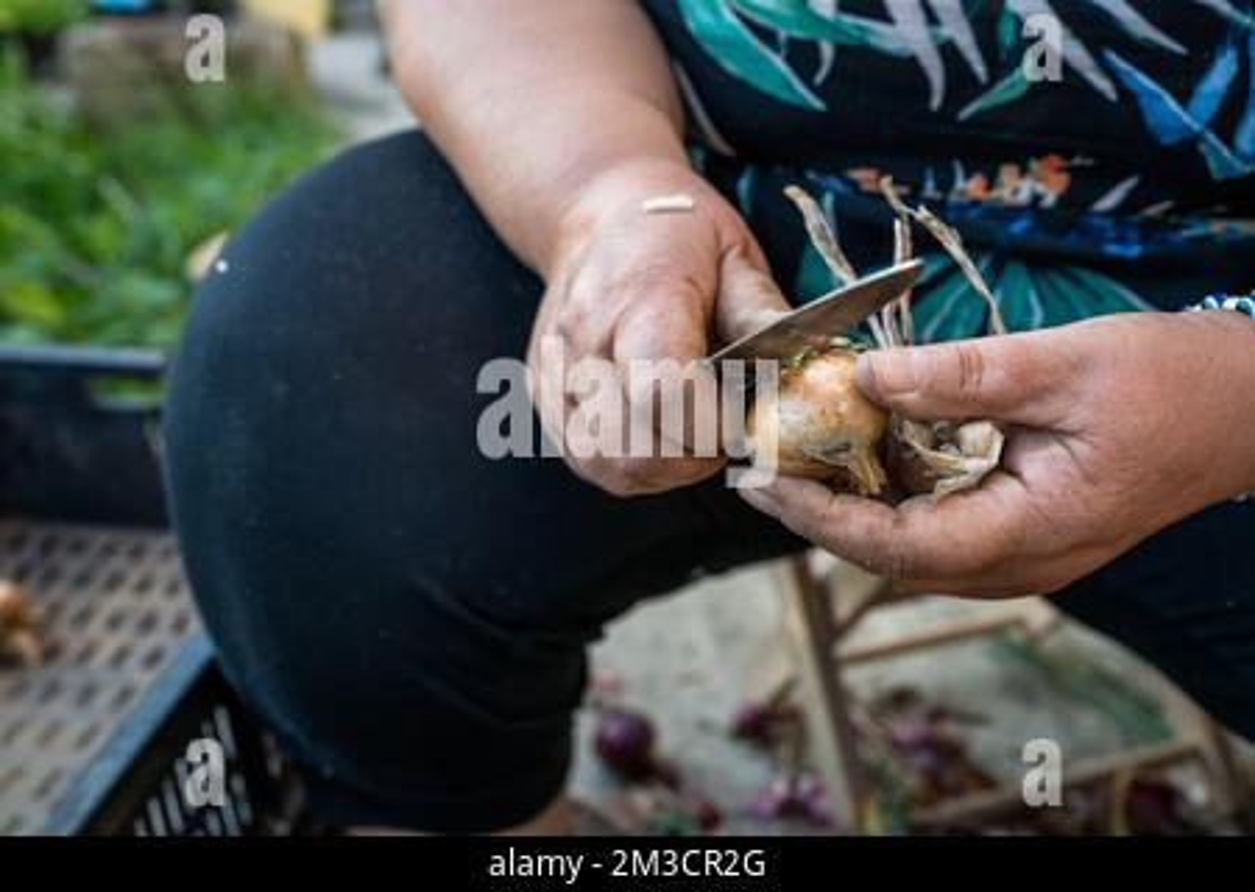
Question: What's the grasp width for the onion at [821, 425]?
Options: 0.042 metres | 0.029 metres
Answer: 0.042 metres

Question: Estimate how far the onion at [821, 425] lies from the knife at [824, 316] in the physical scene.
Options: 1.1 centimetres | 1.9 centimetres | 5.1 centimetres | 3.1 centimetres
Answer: 3.1 centimetres

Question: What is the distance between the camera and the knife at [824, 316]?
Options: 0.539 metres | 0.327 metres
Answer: 0.539 metres

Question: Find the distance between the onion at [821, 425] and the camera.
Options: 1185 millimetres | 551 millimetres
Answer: 551 millimetres

